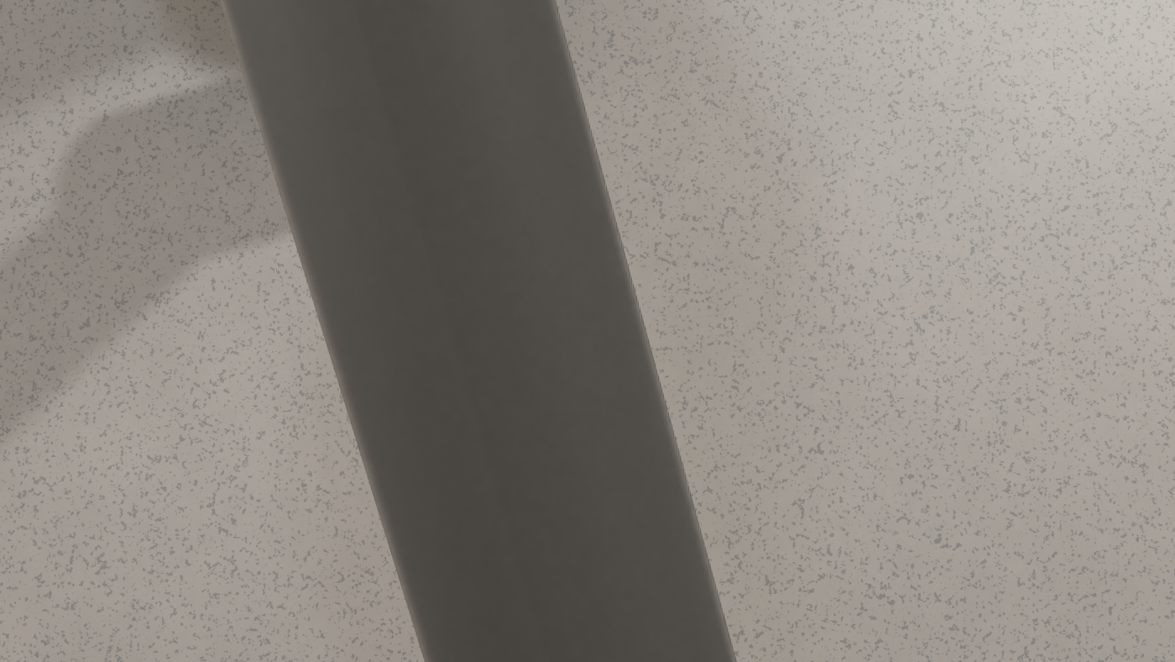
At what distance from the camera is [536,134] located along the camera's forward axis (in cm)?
29.8

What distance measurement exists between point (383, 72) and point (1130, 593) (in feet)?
2.054

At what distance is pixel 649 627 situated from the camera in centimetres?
31.2

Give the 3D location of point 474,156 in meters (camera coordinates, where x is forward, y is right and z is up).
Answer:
(0.293, -0.017, 0.026)

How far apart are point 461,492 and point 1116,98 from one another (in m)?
0.636

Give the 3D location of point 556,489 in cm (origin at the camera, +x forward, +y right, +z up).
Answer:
(30.3, -0.5, -2.4)

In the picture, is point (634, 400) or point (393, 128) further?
point (634, 400)

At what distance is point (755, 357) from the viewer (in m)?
0.855

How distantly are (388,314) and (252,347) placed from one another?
1.862 feet

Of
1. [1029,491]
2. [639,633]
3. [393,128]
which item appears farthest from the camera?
[1029,491]

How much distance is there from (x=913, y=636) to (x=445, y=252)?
581 mm

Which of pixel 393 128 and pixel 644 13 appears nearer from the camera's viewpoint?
pixel 393 128

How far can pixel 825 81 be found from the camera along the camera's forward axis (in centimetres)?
87.5

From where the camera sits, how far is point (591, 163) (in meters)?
0.309

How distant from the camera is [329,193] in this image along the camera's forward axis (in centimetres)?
29.7

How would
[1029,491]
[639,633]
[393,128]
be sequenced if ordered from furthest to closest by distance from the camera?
1. [1029,491]
2. [639,633]
3. [393,128]

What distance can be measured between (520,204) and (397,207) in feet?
0.061

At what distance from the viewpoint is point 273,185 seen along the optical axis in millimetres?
867

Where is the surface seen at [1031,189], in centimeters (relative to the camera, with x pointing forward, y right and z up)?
(86.7, 19.5, 6.2)

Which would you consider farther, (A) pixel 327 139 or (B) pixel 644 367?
(B) pixel 644 367

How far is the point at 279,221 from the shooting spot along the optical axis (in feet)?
2.834

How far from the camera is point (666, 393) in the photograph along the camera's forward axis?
2.795 ft

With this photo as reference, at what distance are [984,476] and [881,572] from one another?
6.1 cm
